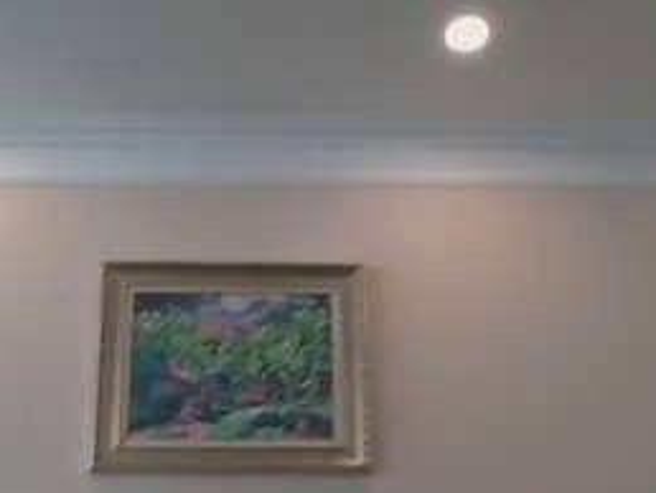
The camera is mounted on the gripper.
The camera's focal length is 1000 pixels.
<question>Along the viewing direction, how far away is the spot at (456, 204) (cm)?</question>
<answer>about 327.8 centimetres</answer>
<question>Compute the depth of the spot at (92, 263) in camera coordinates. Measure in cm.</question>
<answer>about 307.0 centimetres</answer>
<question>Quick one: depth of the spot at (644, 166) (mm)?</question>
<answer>about 3405 millimetres</answer>
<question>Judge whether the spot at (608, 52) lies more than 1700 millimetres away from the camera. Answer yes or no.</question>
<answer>yes</answer>
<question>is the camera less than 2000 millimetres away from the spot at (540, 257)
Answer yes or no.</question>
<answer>no</answer>
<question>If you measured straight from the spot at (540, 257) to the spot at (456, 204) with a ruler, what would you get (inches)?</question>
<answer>about 12.5 inches</answer>
